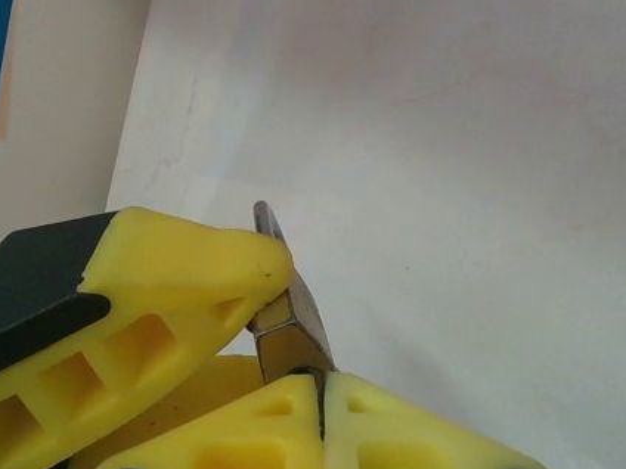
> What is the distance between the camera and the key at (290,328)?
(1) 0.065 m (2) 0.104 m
(2) 0.104 m
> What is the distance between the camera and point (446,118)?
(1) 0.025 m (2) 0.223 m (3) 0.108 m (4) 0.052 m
(2) 0.223 m
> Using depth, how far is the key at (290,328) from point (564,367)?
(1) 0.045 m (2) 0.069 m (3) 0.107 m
(3) 0.107 m
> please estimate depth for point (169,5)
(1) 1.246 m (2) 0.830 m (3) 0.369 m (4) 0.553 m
(4) 0.553 m
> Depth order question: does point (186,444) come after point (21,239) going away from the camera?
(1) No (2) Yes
(1) No
